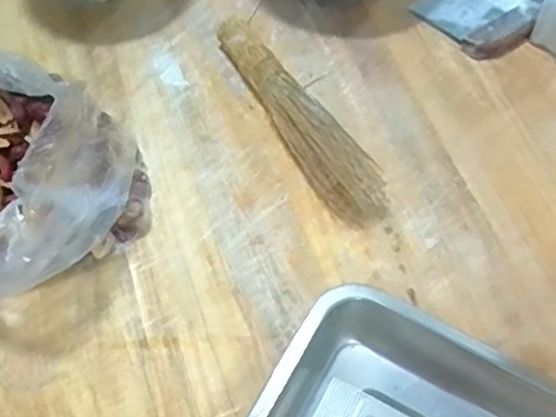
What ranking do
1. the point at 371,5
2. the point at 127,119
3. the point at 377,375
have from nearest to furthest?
the point at 377,375 < the point at 127,119 < the point at 371,5

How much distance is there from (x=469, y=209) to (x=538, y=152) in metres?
0.103

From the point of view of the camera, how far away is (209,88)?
70.2 cm

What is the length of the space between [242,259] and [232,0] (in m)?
0.340

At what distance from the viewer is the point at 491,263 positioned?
593 millimetres

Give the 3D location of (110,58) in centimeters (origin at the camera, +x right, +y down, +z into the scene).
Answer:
(-18.5, -16.4, 72.3)

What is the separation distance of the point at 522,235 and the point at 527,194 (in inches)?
1.92

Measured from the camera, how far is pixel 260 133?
26.20 inches

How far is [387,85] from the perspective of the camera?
0.710 metres

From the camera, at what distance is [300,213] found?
612 mm

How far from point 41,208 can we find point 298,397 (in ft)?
0.784

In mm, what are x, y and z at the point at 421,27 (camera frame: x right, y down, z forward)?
(150, -192, 753)

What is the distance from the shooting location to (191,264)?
58.0 cm

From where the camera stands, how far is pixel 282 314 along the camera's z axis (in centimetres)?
55.4

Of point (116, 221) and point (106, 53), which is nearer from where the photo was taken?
point (116, 221)

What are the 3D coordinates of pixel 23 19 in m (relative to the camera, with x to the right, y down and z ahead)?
(-0.297, -0.219, 0.756)

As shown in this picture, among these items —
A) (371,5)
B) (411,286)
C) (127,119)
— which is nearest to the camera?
(411,286)

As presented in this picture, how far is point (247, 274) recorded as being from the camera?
575 millimetres

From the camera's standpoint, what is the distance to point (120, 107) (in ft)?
2.236

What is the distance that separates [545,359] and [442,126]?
0.245 metres

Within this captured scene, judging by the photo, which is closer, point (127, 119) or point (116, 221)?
point (116, 221)

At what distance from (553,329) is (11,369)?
44.1 cm

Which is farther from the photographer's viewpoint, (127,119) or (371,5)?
(371,5)
